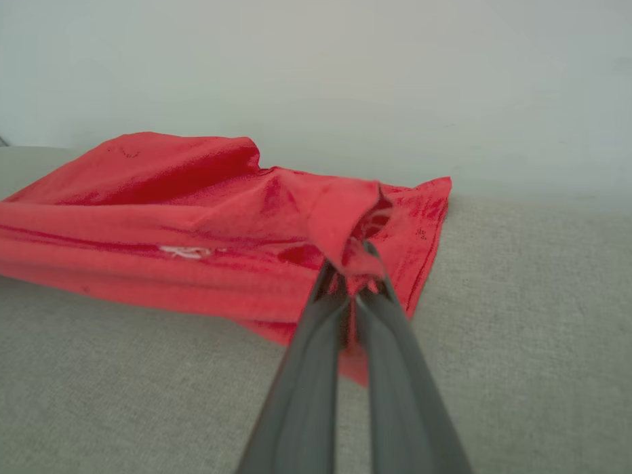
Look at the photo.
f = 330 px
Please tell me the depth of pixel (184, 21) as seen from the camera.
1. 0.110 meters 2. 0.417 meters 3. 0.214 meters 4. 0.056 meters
2
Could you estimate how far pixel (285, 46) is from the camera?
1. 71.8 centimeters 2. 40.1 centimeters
2
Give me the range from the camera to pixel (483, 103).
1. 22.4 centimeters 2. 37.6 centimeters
2
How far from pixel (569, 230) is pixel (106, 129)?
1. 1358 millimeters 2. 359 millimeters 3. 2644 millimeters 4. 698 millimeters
4
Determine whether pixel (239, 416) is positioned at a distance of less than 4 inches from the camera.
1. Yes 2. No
2
